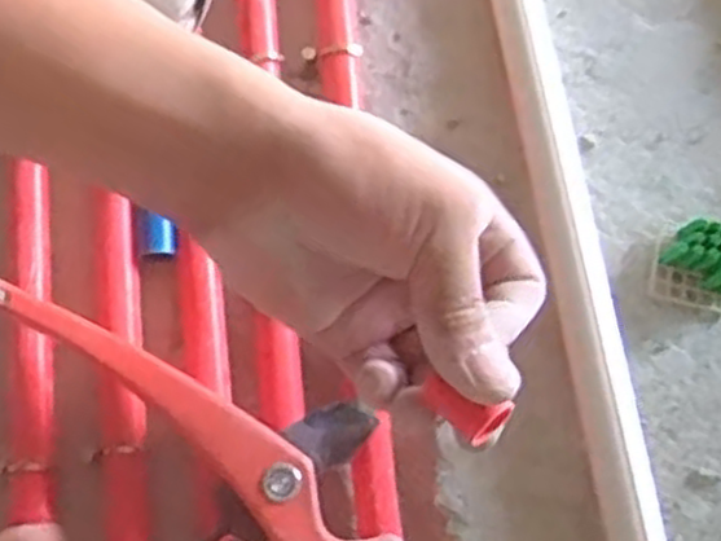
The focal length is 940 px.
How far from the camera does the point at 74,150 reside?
1.037ft

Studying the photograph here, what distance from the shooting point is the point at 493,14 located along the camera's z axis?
52.9 centimetres

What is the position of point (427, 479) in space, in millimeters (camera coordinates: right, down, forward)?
(32, 100, 455)

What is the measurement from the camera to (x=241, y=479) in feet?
1.342

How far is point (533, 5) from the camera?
0.519 m

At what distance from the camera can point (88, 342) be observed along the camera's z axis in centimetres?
41.6

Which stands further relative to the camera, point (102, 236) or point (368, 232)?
point (102, 236)

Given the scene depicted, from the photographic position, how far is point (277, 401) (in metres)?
0.447

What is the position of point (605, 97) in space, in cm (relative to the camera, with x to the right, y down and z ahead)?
(13.4, -9.5, 52.4)

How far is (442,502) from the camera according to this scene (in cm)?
45.0

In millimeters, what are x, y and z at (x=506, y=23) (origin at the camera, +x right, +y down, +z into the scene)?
(80, -136, 523)

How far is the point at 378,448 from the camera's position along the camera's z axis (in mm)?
442

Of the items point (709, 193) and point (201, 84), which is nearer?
point (201, 84)

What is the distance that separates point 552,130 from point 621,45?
8.1cm

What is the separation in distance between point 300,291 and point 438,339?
5.3cm

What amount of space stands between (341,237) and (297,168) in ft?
0.089

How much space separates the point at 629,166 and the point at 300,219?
25.9 centimetres

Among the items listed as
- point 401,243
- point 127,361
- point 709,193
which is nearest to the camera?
point 401,243

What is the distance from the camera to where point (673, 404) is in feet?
1.538

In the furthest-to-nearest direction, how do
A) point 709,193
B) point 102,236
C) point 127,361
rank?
point 709,193, point 102,236, point 127,361

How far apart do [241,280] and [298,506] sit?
0.409 feet

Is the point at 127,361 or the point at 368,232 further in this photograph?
the point at 127,361

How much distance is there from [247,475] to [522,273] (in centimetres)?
14.9
